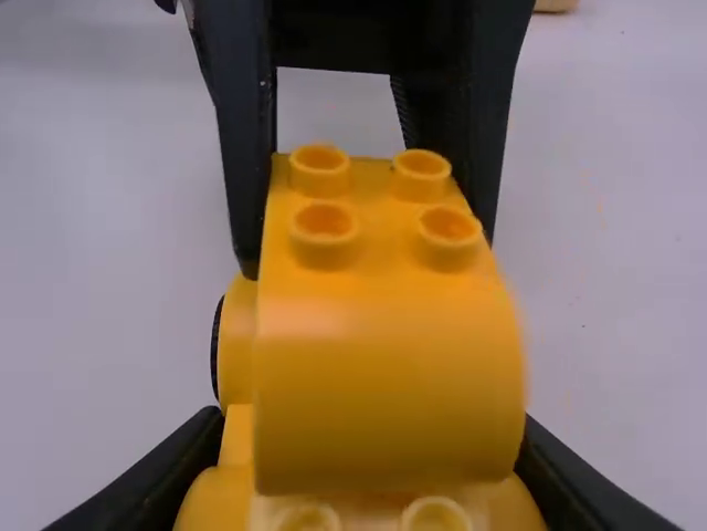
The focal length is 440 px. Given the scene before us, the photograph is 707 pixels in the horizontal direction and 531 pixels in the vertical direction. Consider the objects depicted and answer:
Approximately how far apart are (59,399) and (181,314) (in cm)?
3.7

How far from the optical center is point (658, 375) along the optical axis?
0.12 metres

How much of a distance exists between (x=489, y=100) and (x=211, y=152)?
144 mm

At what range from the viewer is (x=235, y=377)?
0.08 metres

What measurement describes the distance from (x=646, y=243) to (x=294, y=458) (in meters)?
0.17

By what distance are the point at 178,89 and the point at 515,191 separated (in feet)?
0.62

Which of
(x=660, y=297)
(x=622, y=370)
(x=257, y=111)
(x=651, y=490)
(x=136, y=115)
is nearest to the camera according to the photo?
(x=257, y=111)

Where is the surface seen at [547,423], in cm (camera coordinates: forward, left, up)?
(11.2, -5.0, -3.9)

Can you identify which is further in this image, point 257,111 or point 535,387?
point 535,387

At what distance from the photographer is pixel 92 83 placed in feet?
0.79

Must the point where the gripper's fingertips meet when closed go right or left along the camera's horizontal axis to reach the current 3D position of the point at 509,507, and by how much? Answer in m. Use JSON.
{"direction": "right", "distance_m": 0.023}

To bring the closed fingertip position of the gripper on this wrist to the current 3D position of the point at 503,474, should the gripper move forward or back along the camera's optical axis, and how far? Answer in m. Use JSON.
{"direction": "back", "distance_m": 0.038}

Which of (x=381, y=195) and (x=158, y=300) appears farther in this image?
(x=158, y=300)

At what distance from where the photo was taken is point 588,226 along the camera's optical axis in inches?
6.63

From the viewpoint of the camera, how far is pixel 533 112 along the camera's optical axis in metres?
0.24

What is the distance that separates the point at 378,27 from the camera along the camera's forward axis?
0.12 metres

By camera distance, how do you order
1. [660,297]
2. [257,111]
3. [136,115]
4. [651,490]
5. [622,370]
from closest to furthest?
[257,111], [651,490], [622,370], [660,297], [136,115]

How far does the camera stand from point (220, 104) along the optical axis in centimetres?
7.0

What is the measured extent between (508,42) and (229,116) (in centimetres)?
5.5

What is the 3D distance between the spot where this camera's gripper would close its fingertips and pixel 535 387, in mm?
55

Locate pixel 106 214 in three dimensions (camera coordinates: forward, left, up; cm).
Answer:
(16.3, 9.4, 2.1)

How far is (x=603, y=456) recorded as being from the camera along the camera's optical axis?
106mm

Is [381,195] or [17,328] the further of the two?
[17,328]

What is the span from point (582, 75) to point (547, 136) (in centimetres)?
9.4

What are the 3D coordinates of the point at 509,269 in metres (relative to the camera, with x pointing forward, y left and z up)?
(0.151, -0.054, 0.000)

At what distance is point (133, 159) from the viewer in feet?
0.62

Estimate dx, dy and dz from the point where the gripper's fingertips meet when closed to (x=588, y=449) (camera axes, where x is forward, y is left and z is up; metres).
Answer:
(0.012, -0.058, -0.010)
